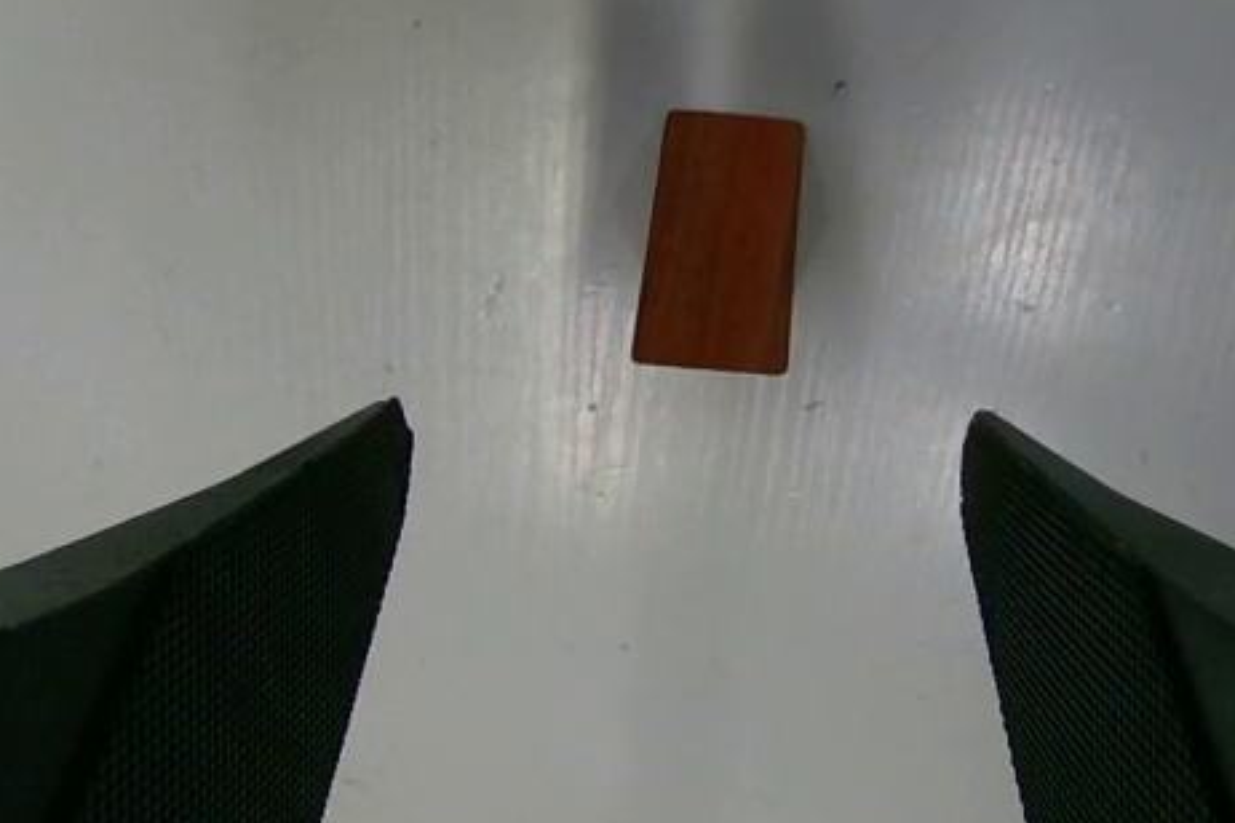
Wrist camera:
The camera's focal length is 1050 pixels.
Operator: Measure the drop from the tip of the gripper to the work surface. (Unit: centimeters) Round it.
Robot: 9 cm
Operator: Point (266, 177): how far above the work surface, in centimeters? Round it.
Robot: 0 cm
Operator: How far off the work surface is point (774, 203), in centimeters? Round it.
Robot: 2 cm
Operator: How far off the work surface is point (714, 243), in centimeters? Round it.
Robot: 3 cm
